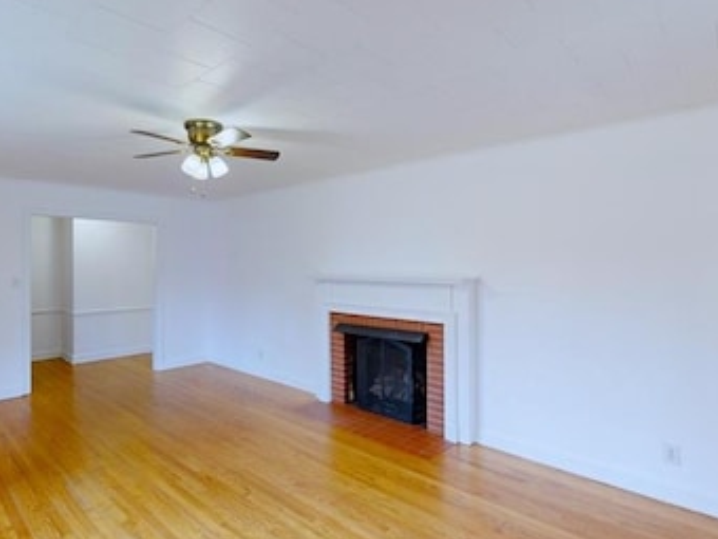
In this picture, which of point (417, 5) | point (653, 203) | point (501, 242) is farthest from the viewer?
point (501, 242)

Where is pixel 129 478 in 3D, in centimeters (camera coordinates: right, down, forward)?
(-154, 139, 317)

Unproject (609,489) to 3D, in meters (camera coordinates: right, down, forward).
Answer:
(1.52, 1.37, 3.45)

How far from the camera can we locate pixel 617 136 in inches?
136

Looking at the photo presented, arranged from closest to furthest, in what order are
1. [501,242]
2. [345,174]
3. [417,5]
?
[417,5] < [501,242] < [345,174]

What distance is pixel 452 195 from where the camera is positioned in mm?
4297

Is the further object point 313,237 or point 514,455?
point 313,237

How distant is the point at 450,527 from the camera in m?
2.85

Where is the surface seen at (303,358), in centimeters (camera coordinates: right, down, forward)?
(-68, 99, 562)

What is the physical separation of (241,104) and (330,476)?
2441mm

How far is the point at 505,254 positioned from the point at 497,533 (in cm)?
196

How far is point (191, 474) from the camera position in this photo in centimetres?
329

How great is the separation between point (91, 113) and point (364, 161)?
2.32 meters

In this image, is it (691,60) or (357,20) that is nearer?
(357,20)

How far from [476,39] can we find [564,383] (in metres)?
2.56

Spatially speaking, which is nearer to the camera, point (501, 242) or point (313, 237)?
point (501, 242)

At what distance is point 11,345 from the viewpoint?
15.5 feet

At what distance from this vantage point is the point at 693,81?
8.91ft

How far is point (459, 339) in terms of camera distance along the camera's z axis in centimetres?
418

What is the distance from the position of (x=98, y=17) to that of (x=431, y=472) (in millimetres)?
3279

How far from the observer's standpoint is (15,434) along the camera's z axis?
3801mm

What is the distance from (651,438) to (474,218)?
1.85 meters

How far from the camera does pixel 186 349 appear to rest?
649 centimetres
